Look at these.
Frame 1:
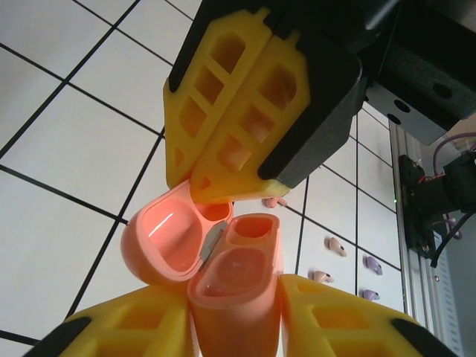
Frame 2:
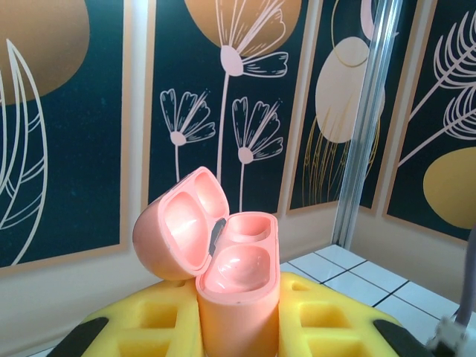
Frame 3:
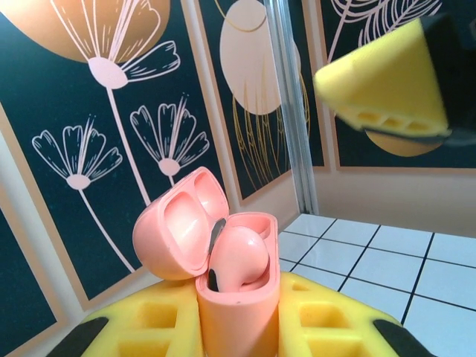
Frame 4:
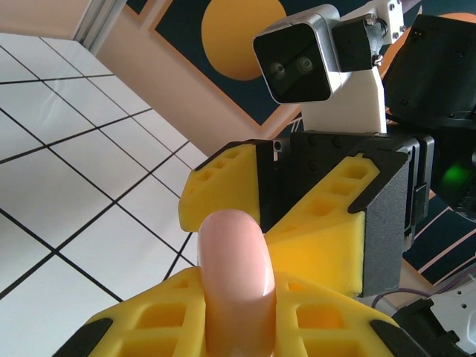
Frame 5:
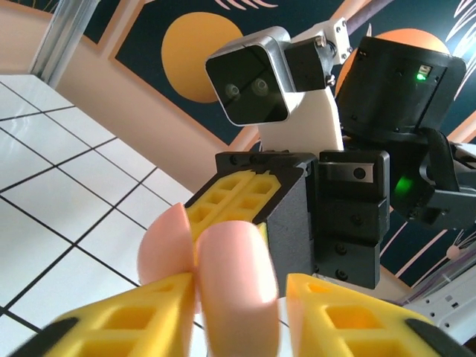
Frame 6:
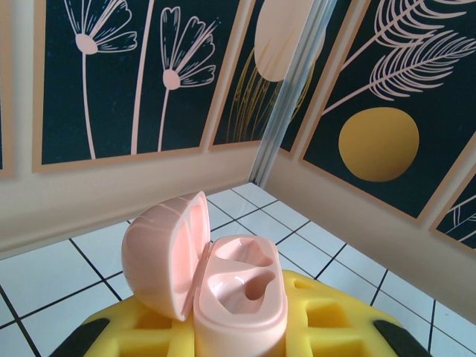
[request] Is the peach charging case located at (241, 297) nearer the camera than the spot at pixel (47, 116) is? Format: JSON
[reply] {"estimate": true}
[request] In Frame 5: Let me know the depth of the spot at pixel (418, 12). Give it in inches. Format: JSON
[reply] {"estimate_in": 21.5}
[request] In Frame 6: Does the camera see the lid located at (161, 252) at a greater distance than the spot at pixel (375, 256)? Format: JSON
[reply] {"estimate": false}
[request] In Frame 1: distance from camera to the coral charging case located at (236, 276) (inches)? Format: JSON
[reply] {"estimate_in": 3.1}
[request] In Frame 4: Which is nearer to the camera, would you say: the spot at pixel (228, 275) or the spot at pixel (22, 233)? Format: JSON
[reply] {"estimate": "spot at pixel (228, 275)"}
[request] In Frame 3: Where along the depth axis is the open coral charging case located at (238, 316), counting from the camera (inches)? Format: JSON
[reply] {"estimate_in": 2.6}
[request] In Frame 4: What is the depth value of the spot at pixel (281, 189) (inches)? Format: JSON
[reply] {"estimate_in": 7.7}
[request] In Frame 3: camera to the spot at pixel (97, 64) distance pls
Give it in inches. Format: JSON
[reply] {"estimate_in": 16.1}
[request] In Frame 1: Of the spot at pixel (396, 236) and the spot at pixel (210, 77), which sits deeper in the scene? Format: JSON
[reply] {"estimate": "spot at pixel (396, 236)"}
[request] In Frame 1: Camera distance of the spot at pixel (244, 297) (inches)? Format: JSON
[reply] {"estimate_in": 2.6}
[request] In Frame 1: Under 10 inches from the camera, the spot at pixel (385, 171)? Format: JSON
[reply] {"estimate": false}
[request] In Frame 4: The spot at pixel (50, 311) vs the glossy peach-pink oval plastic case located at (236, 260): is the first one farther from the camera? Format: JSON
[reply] {"estimate": true}
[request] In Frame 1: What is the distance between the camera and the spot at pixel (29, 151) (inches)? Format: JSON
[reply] {"estimate_in": 9.3}
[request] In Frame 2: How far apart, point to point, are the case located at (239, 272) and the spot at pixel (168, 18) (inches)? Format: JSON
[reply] {"estimate_in": 16.8}
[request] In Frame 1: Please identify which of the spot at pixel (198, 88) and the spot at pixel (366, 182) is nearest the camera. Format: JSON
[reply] {"estimate": "spot at pixel (198, 88)"}
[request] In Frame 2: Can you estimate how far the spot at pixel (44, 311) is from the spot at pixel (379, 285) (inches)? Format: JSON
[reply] {"estimate_in": 24.3}
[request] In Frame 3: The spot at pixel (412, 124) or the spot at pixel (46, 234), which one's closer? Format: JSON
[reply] {"estimate": "spot at pixel (412, 124)"}
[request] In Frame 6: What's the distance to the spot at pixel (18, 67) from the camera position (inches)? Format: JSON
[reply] {"estimate_in": 12.8}
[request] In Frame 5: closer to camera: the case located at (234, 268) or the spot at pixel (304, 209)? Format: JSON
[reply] {"estimate": "case located at (234, 268)"}
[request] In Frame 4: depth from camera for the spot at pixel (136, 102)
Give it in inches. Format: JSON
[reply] {"estimate_in": 22.5}
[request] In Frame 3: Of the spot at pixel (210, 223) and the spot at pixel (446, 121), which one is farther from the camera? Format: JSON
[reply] {"estimate": "spot at pixel (446, 121)"}
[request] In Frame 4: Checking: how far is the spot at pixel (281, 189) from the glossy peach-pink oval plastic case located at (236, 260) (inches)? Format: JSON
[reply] {"estimate_in": 4.9}
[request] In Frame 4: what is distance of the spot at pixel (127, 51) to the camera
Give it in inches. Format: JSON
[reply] {"estimate_in": 25.5}
